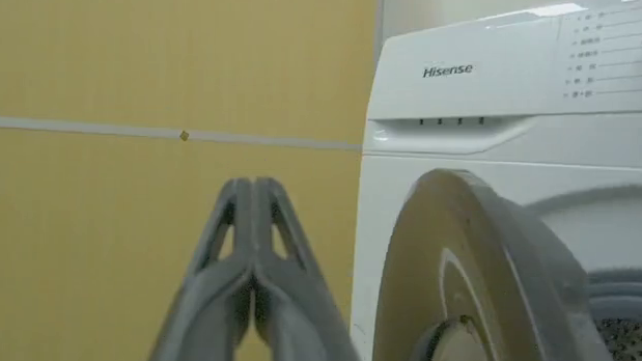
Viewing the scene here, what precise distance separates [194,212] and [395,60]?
2.001 ft

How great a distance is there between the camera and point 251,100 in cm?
109.1

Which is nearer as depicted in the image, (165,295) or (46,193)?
(46,193)

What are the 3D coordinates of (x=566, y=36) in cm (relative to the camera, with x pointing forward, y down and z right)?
(43.2, -11.5, 19.5)

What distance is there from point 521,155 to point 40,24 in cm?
80.7

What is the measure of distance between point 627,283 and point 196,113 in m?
0.815

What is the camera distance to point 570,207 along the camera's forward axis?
0.421m

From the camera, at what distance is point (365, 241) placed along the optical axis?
23.29 inches

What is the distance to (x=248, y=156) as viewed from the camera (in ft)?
3.603

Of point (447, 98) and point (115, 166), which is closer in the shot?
point (447, 98)

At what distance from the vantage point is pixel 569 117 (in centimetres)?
42.5

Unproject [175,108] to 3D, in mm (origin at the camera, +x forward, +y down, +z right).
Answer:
(993, -145, -294)

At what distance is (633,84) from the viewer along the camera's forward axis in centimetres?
39.4

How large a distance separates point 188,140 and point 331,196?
387 millimetres

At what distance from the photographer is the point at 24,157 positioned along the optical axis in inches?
32.97

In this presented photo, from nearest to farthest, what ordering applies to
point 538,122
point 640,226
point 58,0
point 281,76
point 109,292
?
1. point 640,226
2. point 538,122
3. point 58,0
4. point 109,292
5. point 281,76

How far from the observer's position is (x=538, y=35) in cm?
45.1

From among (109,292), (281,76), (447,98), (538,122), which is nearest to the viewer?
(538,122)

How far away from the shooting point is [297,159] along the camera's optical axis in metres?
1.170

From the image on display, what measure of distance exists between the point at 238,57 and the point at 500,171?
0.733 m

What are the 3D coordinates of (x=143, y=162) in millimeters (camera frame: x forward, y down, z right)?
(964, -35, -351)

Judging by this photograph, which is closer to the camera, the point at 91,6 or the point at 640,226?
the point at 640,226

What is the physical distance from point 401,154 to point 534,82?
0.490ft
